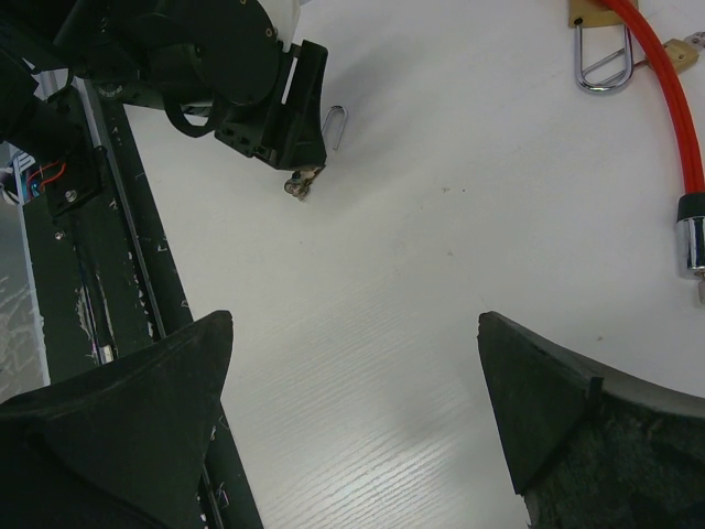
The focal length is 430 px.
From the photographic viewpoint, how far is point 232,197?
17.70 inches

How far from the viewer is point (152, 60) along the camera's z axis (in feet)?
0.775

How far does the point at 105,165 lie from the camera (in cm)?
51.7

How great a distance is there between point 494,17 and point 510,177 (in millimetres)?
189

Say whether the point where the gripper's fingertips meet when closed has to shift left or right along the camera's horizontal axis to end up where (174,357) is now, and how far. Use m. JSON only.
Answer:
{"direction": "left", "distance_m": 0.043}

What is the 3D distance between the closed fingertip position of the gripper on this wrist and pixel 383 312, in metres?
0.217

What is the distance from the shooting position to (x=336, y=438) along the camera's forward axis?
0.341 meters

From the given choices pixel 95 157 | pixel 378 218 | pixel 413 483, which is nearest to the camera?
pixel 413 483

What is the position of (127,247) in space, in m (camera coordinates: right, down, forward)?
(-0.250, -0.024, 0.467)

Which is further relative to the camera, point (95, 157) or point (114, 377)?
point (95, 157)

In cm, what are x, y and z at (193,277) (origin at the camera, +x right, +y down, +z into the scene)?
(-16.3, 0.8, 43.1)

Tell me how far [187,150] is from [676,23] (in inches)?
19.57

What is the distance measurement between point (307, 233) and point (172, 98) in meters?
0.176

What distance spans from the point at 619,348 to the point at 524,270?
0.284 feet

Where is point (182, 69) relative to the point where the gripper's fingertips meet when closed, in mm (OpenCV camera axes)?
(-93, -125, 80)

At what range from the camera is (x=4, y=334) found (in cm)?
46.8

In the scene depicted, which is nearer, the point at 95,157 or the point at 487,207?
the point at 487,207

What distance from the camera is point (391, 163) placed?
0.411 metres

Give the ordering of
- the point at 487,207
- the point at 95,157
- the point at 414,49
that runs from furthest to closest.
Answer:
the point at 95,157, the point at 414,49, the point at 487,207

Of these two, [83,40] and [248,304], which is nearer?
[83,40]

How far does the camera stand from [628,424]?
0.067m

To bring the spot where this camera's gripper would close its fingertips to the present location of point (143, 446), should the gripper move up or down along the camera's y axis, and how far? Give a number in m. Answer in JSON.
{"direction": "down", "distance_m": 0.019}

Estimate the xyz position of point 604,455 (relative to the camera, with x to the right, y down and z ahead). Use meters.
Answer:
(0.043, 0.032, 0.074)

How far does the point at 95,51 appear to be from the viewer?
231mm

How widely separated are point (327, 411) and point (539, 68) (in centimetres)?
36.5

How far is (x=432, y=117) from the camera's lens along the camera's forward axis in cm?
41.6

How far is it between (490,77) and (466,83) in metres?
0.023
